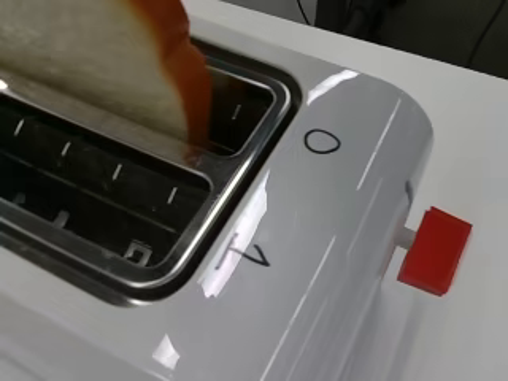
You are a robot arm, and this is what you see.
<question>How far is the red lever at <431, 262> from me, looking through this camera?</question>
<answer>I'd estimate 7.6 inches.</answer>
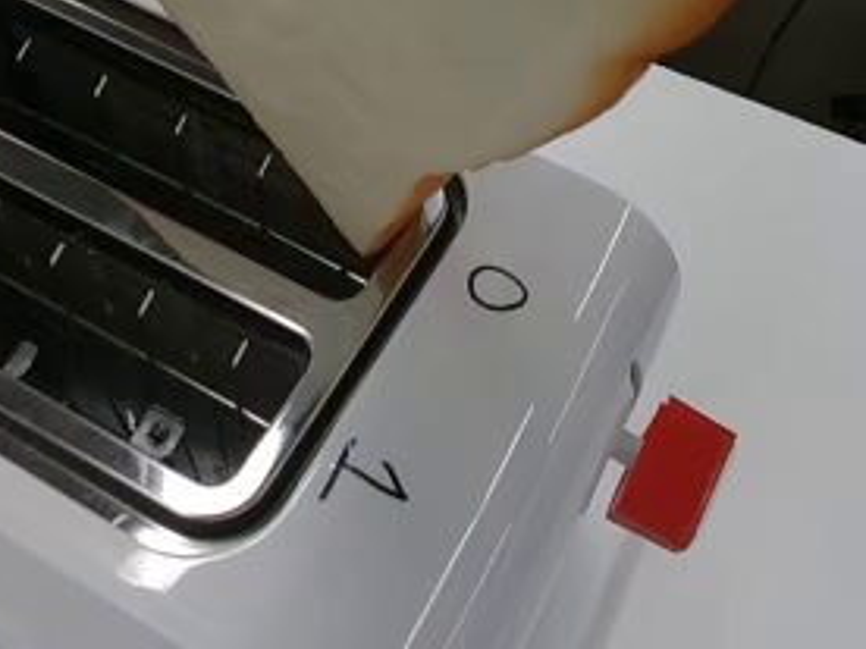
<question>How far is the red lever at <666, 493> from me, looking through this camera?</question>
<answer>I'd estimate 8.9 inches.</answer>
